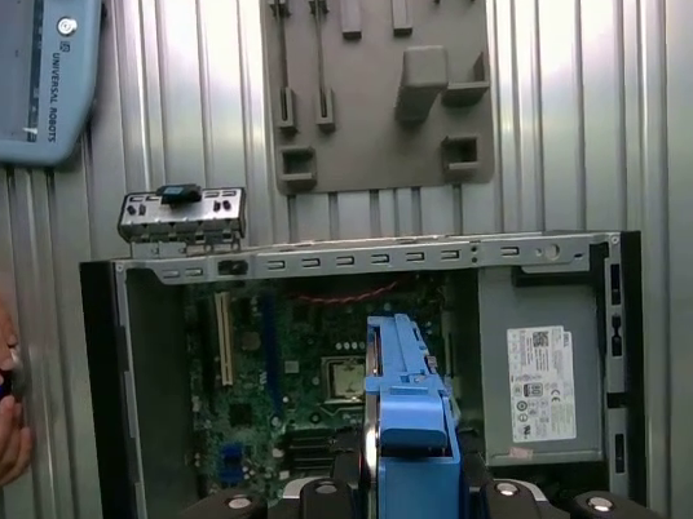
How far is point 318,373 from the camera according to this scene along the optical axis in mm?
486

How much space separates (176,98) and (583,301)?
1.334ft

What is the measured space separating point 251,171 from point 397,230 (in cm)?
15.3

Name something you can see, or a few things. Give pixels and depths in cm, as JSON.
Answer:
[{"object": "pendant", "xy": [16, 44], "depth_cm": 47.1}, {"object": "grey power supply", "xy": [542, 380], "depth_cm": 33.6}, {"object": "processor socket", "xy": [344, 380], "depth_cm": 48.3}]

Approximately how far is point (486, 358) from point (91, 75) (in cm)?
42.1

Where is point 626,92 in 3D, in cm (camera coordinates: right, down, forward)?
(26.7, -16.0, 47.3)

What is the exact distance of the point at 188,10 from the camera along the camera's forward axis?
19.41 inches

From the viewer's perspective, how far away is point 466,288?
38.4 centimetres

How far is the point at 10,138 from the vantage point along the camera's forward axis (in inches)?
18.77

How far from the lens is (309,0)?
1.502ft

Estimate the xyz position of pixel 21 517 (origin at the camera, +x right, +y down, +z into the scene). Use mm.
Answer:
(-333, 264, 533)

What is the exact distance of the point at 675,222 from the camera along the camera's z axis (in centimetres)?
47.7

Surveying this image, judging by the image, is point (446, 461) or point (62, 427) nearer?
point (446, 461)

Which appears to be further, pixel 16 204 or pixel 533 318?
pixel 16 204

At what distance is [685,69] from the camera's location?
1.539 feet

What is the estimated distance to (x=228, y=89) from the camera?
496mm

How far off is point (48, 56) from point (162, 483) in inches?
15.12
